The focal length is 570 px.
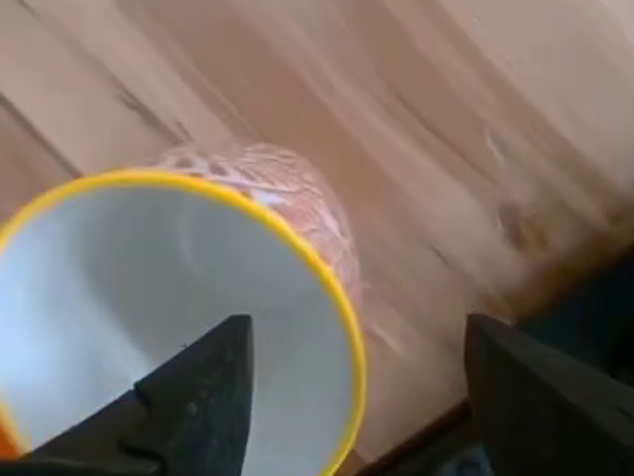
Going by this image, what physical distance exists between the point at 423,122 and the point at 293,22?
5.6cm

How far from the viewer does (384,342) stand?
0.229 m

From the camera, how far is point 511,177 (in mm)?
205

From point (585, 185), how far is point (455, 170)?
0.046 meters

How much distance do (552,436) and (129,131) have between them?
181 millimetres

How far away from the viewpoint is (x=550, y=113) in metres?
0.197

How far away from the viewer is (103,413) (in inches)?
2.63

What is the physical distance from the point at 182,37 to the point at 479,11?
0.101m

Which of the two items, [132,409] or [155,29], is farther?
[155,29]

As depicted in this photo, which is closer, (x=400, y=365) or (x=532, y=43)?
(x=532, y=43)

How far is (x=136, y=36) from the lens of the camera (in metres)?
0.201

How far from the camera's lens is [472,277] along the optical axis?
8.55 inches

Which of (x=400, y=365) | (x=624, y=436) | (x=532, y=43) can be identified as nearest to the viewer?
(x=624, y=436)

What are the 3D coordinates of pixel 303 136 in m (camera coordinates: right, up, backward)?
(-0.005, 0.036, -0.207)

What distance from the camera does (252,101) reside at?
205mm

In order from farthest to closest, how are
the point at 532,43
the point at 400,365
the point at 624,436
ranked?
the point at 400,365 → the point at 532,43 → the point at 624,436

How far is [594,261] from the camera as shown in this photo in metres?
0.211

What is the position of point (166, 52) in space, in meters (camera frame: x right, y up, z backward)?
(-0.053, 0.066, -0.202)

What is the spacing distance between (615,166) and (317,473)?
149mm

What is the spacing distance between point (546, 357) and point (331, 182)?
0.437 ft

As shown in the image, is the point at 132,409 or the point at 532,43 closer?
the point at 132,409

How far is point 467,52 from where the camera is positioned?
193 mm

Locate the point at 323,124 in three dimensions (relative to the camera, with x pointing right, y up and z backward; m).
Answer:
(0.002, 0.040, -0.205)
